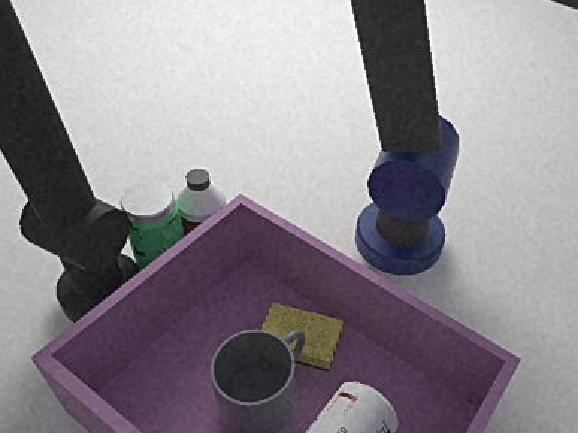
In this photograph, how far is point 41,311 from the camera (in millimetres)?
767

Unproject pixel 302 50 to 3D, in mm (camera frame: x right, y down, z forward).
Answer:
(32, -364, 1225)

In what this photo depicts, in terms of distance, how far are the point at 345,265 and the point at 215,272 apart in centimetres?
19.5

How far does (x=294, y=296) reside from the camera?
775 millimetres

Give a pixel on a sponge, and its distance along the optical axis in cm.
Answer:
[315,330], 70.5 cm

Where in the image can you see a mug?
(256, 379)

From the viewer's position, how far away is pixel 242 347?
2.131 feet

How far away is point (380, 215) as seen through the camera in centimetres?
79.0

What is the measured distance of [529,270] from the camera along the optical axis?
806 millimetres

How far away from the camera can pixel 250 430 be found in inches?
24.39

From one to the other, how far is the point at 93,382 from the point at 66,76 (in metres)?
0.684

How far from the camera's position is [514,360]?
0.573 metres

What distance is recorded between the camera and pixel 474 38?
4.213 feet

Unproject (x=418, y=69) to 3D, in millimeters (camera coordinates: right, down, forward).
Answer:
(145, -164, 607)
